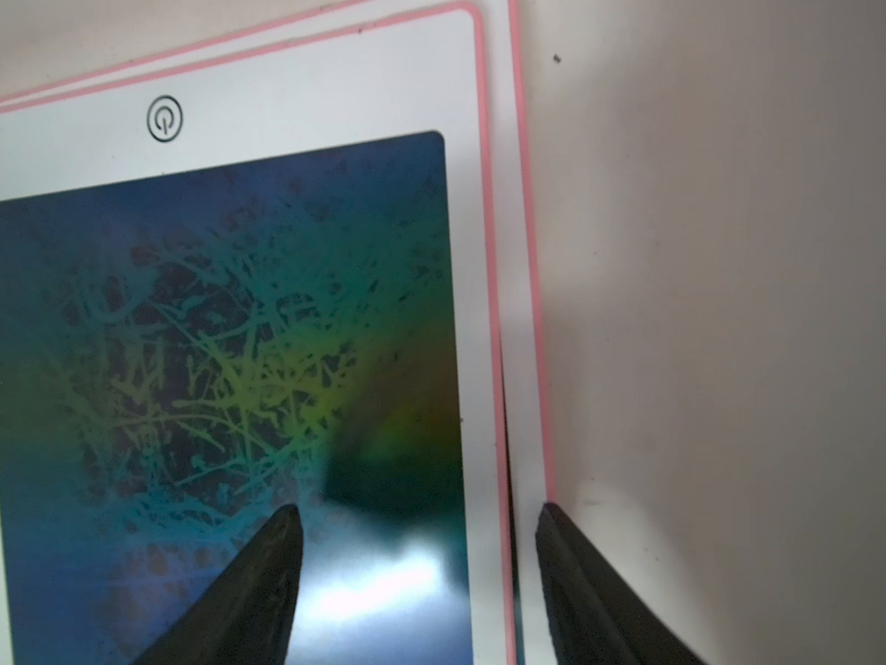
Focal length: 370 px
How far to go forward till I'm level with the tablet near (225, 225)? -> Along the tool axis, the tablet near (225, 225) sits beyond the tool tip by 1.8 inches.
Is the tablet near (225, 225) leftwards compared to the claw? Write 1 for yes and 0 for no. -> 1
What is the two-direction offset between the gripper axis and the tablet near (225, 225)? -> Aligning the claw with the tablet near (225, 225) in the gripper's own frame takes 2.3 inches left and 2.5 inches up.
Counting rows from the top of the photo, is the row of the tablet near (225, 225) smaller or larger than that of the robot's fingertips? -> The row number is smaller for the tablet near (225, 225).
